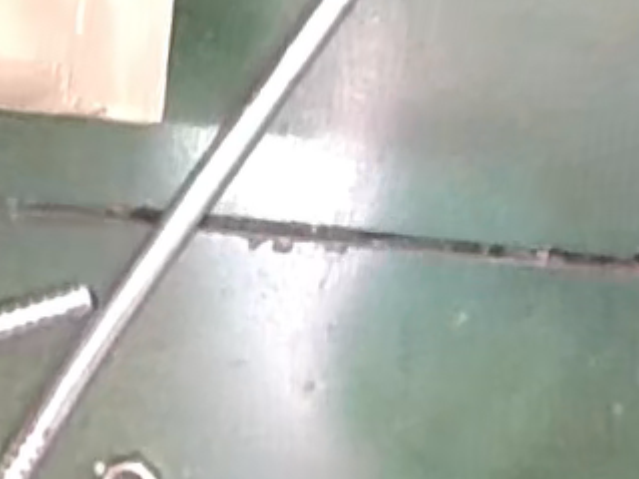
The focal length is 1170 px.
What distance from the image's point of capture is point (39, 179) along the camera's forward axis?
413mm

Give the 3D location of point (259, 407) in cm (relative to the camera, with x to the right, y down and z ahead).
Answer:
(-2.1, 5.8, 40.4)

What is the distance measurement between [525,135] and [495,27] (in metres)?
0.04

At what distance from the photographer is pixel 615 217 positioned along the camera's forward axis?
396 mm

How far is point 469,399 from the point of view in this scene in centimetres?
39.7

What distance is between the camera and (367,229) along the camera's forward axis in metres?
0.40

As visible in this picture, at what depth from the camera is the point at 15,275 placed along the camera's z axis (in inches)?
16.12

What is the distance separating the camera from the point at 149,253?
395mm

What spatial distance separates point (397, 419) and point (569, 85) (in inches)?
4.94

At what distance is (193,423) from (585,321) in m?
0.14

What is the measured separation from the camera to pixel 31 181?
0.41 meters

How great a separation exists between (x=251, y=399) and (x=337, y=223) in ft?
0.22

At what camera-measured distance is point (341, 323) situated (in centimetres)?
39.9

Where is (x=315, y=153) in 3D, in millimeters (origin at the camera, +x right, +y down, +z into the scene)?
(-1, -29, 398)

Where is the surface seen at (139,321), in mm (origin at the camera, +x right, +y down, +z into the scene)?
(-62, 28, 403)

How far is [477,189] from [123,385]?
0.456ft

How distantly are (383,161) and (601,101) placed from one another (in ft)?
0.24

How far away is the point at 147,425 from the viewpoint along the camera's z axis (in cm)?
40.6
